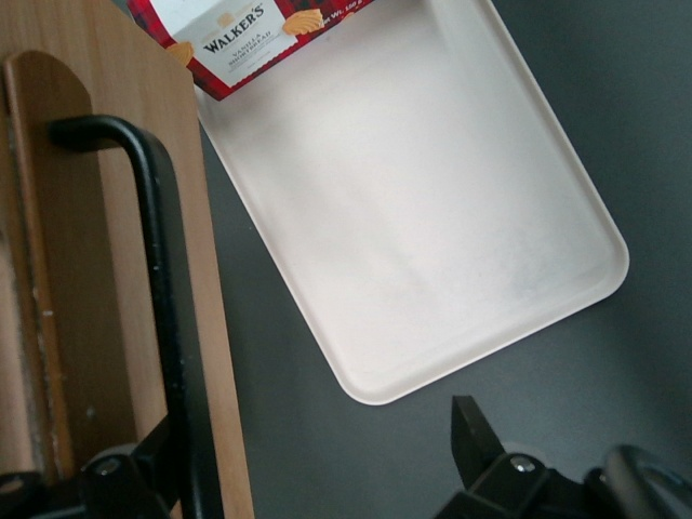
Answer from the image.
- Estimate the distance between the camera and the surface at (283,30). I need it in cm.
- 34.1 cm
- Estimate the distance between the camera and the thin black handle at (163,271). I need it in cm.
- 11.7 cm
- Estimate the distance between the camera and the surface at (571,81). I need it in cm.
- 34.2 cm
